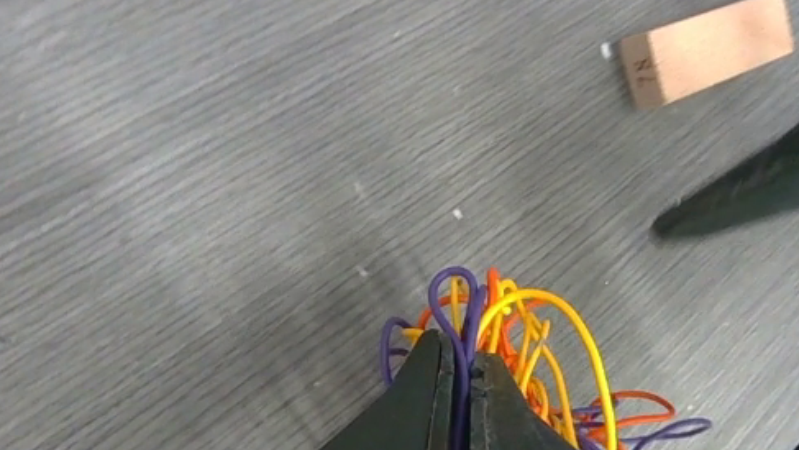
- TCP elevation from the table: 5.7 cm.
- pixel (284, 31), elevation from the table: 0.0 cm.
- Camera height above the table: 18.5 cm.
